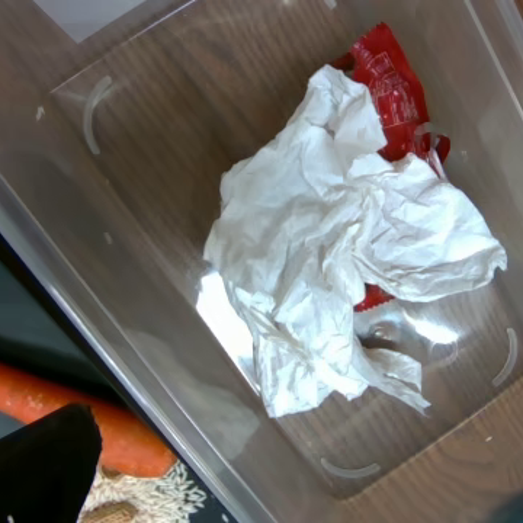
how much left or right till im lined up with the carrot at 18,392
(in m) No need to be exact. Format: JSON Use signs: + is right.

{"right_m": -0.15}

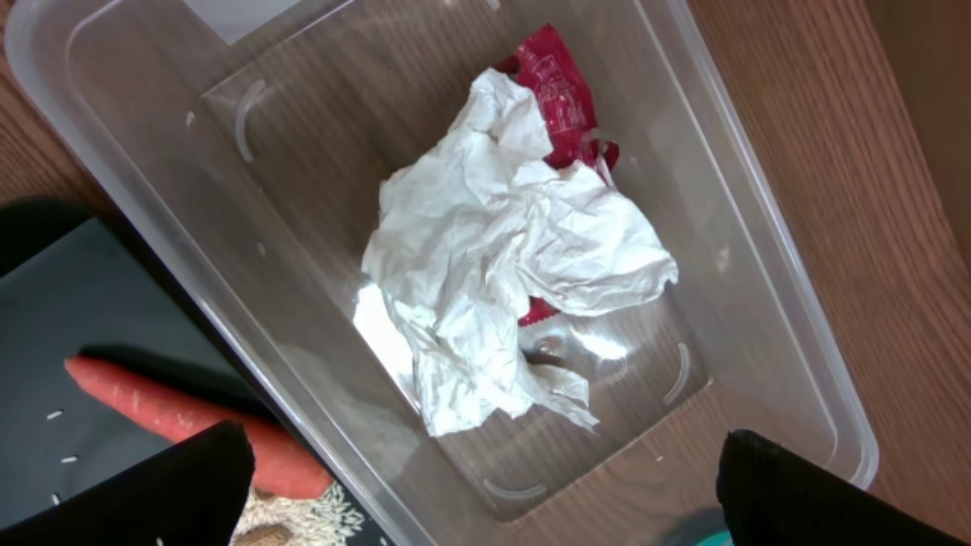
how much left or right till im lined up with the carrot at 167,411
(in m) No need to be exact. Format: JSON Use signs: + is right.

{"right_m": -0.15}

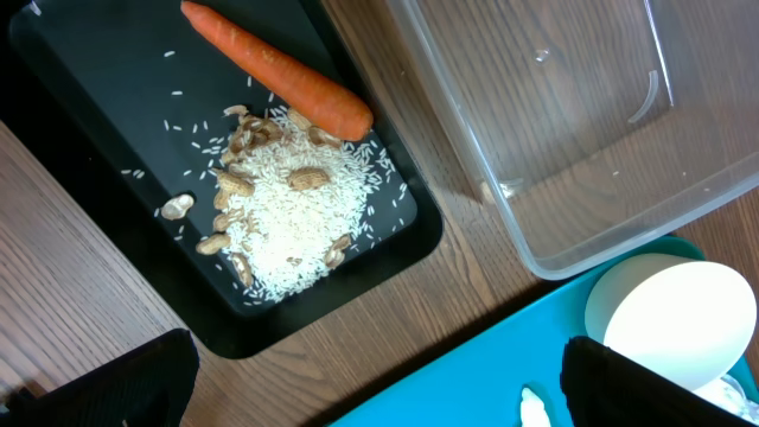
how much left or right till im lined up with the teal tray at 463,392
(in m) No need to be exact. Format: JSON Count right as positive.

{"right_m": 0.07}

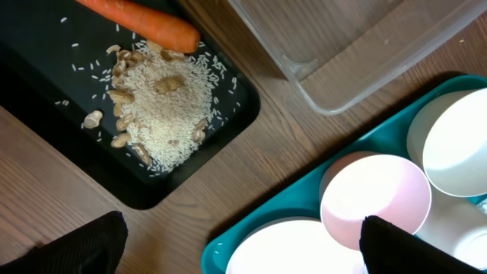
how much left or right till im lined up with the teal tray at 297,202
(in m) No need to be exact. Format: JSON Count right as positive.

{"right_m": 0.07}

